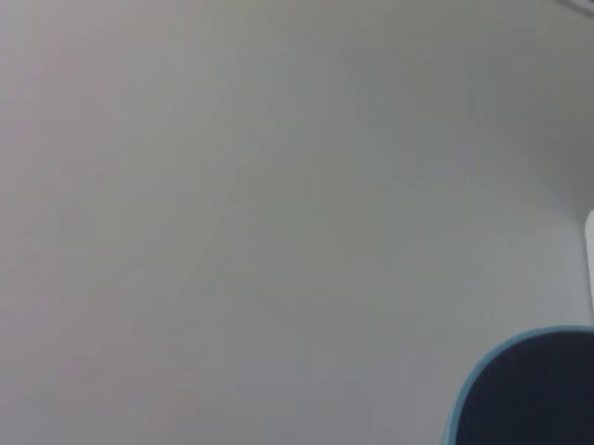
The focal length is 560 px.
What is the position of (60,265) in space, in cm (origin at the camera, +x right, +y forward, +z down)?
(-18.0, 44.7, 3.2)

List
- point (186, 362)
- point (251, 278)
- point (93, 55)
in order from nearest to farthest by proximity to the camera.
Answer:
point (186, 362)
point (251, 278)
point (93, 55)

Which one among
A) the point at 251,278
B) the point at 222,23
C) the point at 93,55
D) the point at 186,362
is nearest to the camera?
the point at 186,362

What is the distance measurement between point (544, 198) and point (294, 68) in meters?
0.339

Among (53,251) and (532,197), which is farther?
(532,197)

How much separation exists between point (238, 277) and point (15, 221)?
0.186m

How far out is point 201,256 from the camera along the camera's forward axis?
48.9 cm

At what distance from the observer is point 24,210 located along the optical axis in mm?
468

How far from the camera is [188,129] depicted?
1.903ft

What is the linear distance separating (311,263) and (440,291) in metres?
0.129

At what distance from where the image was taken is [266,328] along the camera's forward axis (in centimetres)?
46.3

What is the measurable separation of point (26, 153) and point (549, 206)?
564 mm

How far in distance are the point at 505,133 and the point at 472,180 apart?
0.416 ft

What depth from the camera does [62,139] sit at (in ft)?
1.717

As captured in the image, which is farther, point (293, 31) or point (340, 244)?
point (293, 31)

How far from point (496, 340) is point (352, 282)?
14.1 cm

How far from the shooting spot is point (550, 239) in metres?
0.631

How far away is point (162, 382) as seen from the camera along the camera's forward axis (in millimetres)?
411

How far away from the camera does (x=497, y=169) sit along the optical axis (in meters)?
0.691

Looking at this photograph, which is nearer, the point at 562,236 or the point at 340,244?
the point at 340,244

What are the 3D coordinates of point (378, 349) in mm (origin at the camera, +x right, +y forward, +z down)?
(74, 481, 106)

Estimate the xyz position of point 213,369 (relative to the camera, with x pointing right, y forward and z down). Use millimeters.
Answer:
(-58, 429, 110)

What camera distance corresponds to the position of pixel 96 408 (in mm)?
388
